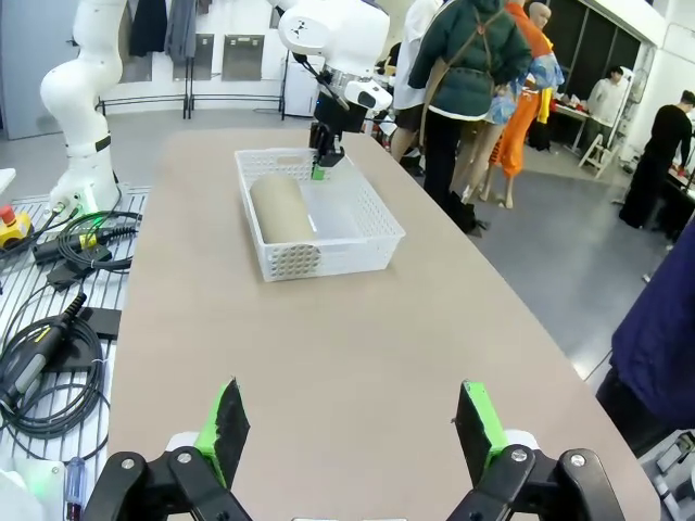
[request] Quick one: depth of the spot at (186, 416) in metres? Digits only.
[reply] 0.36
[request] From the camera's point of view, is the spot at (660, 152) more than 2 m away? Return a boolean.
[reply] true
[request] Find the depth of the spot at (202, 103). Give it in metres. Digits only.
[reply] 3.62
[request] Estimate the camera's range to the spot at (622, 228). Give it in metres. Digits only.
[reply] 3.14
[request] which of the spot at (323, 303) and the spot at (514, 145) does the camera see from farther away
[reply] spot at (514, 145)
